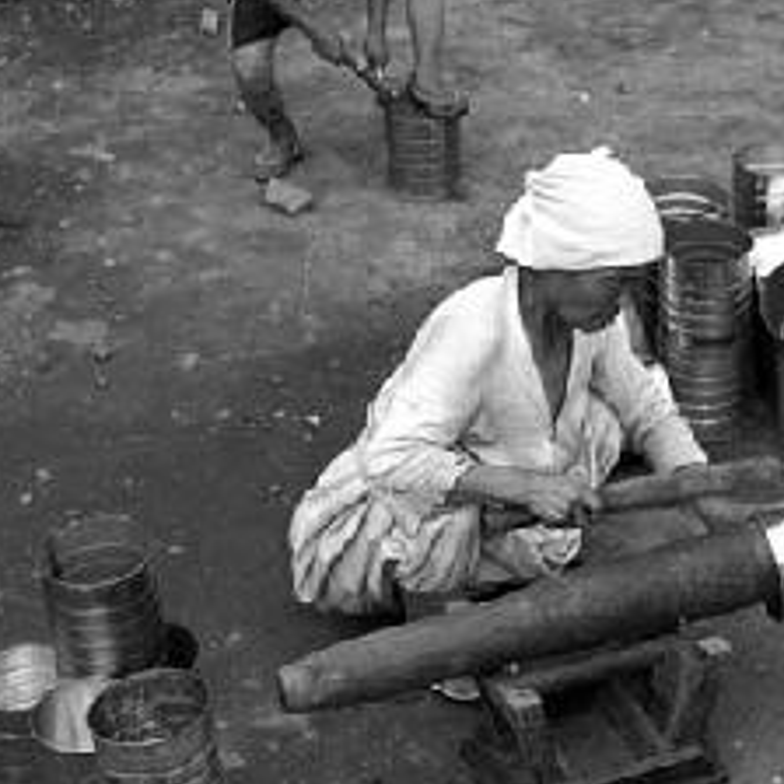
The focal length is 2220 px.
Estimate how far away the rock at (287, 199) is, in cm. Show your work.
Opposite edges: (261, 185), (311, 208)
Physical size ≈ 21.5 cm
Size in pixels = √((311 - 261)² + (208 - 185)²) = 55 px
Depth = focal length · physical size / size in pixels = 2220 · 21.5 / 55 = 867.8 cm
